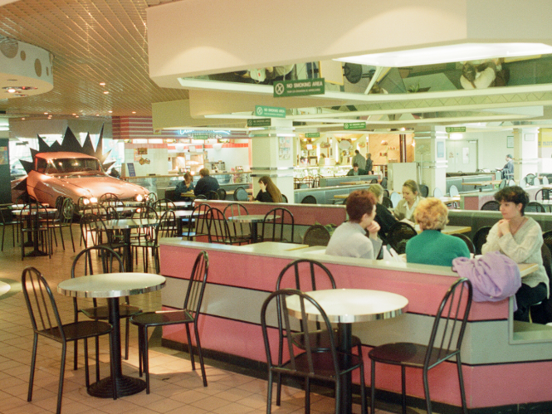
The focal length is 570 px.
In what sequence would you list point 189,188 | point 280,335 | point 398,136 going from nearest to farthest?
point 280,335
point 189,188
point 398,136

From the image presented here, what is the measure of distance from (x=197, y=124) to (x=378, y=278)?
33.4 ft

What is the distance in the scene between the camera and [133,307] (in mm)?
4555

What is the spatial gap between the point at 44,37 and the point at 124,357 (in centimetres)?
463

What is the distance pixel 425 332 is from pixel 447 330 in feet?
0.45

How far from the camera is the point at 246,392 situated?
13.0 feet

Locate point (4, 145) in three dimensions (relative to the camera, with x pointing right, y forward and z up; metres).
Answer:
(-7.36, 15.49, 1.67)

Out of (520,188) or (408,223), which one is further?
(408,223)

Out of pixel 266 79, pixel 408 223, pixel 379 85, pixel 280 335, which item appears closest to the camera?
pixel 280 335

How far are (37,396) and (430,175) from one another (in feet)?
47.3

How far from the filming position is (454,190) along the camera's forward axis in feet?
41.1

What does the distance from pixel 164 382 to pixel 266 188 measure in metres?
5.59

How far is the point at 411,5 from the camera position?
14.1 ft

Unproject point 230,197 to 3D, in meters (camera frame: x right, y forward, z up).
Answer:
(-1.18, 14.71, 0.26)

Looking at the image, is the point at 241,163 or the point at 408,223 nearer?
the point at 408,223

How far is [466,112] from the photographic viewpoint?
1393 cm

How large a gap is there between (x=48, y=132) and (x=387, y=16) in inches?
801

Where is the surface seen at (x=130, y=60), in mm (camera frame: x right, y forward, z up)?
(-2246, 8816, 2272)

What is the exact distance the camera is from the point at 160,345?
16.6 ft

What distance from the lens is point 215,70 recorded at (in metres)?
5.52

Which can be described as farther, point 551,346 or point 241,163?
point 241,163

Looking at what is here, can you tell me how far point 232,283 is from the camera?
4499 mm

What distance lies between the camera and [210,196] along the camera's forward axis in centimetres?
1199
